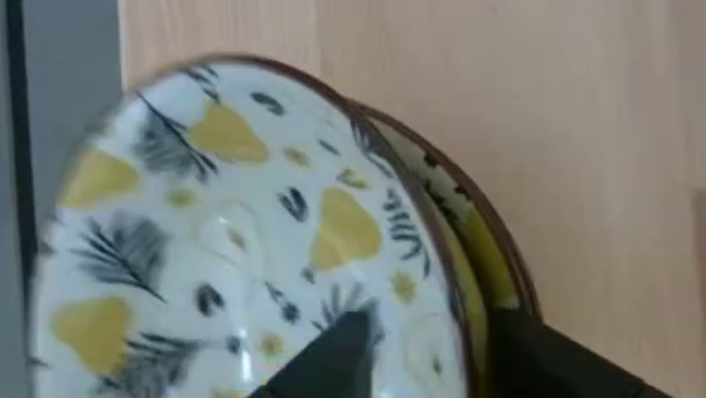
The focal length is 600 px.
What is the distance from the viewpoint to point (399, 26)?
0.21 metres

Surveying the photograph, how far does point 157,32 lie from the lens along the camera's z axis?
0.799 ft

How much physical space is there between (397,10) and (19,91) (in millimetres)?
1710

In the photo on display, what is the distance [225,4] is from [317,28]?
41 millimetres

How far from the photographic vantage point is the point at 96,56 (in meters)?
1.53

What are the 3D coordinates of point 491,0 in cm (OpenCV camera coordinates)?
(4.7, -6.7, 20.6)

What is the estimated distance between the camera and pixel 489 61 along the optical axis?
0.21 metres

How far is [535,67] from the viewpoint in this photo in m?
0.21

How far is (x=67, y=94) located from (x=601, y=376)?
1701 mm

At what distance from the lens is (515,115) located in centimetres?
21.6

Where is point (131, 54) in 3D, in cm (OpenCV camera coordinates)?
(-8.9, -5.8, 24.9)

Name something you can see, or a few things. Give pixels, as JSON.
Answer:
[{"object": "shelf", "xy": [600, 118]}]

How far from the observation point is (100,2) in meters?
1.54

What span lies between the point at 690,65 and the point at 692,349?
132 mm

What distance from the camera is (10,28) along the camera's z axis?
1.67m
